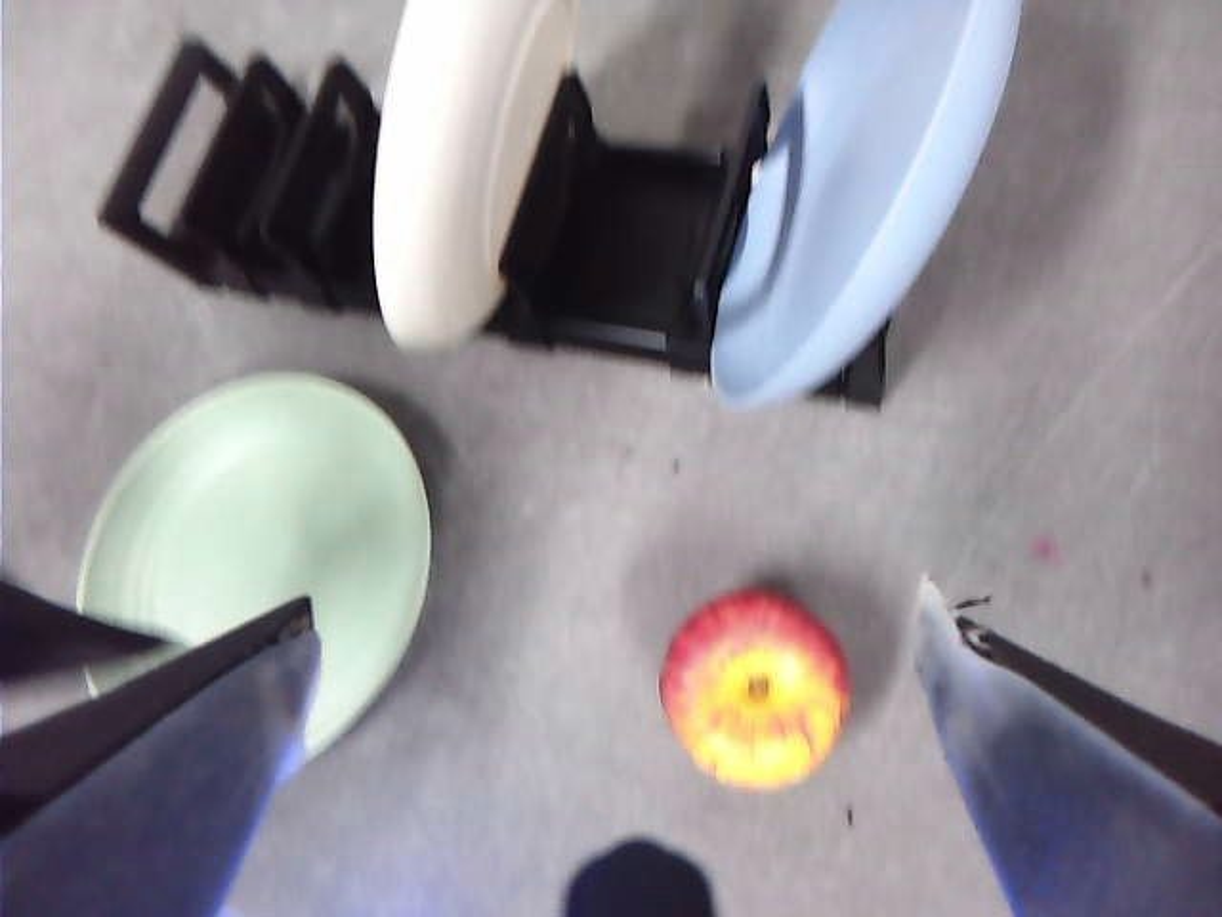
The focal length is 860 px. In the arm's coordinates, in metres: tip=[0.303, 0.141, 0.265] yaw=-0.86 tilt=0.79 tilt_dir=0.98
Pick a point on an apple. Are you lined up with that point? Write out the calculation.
Apple: at (757, 688)
Going straight down, the gripper lands at: (758, 721)
Error right in the image ≈ 0.001 m
Error up in the image ≈ 0.011 m
Image right, in the arm's axes = (cos(yaw), sin(yaw)) = (cos(-0.86), sin(-0.86)) = (0.652, -0.758)
Image up, in the arm's axes = (-sin(yaw), cos(yaw)) = (0.758, 0.652)
Move = error right * image right + error up * image up = 0.001 * (0.652, -0.758) + 0.011 * (0.758, 0.652) = (0.009, 0.006) m
New position = tip + move = (0.303, 0.141) + (0.009, 0.006) = (0.312, 0.147) m
Distance to move = sqrt(0.009^2 + 0.006^2) = 0.011 m
Lined up (within 0.02 m)? 0.011 < 0.02, so yes
